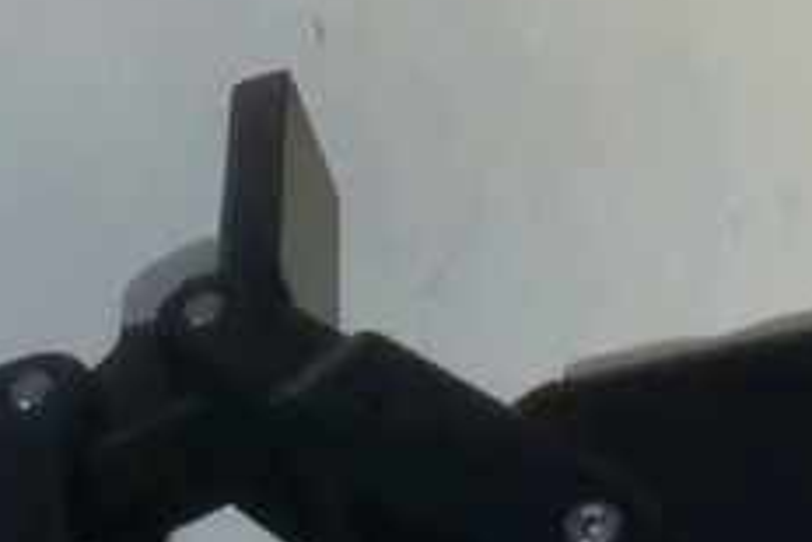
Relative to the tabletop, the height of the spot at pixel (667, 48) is 0 cm.
